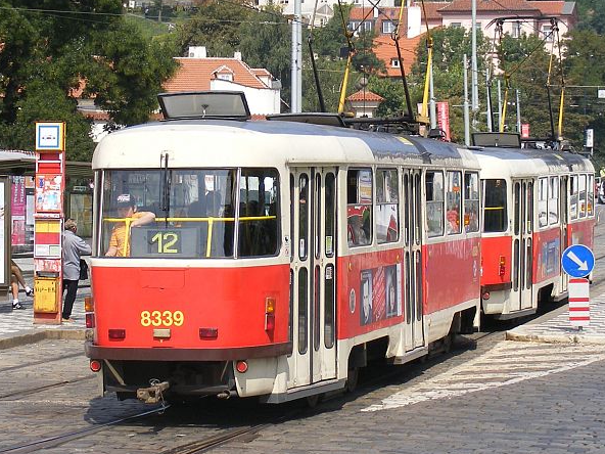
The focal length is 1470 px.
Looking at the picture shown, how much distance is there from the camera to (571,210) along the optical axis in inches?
1155

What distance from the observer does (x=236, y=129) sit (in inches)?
520

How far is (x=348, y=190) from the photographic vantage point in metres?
14.6

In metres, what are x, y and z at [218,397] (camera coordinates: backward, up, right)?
(-14.92, -1.71, -0.85)

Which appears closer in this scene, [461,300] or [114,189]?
[114,189]

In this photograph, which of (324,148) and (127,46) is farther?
(127,46)

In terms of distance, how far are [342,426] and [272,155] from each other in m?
2.50

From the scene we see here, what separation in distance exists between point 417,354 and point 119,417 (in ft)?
14.2

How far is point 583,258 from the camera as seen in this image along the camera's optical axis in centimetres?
2136

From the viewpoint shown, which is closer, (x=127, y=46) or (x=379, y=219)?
(x=379, y=219)

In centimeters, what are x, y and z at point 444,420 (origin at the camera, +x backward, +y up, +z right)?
(-1358, -177, 129)

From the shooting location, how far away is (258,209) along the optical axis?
514 inches

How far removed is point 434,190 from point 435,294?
128 centimetres

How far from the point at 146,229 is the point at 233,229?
0.78 metres

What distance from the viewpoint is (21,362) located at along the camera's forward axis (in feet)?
62.7

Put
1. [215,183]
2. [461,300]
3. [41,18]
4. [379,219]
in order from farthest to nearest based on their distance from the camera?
[41,18], [461,300], [379,219], [215,183]

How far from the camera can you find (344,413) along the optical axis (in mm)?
14175

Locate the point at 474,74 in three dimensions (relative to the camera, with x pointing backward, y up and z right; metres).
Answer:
(-54.03, 5.60, 6.32)

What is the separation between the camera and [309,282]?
537 inches

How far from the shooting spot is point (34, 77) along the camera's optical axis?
51938 millimetres

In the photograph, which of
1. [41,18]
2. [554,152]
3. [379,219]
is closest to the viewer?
[379,219]

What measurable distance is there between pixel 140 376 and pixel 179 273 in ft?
3.44

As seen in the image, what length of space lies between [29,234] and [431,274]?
1912 cm
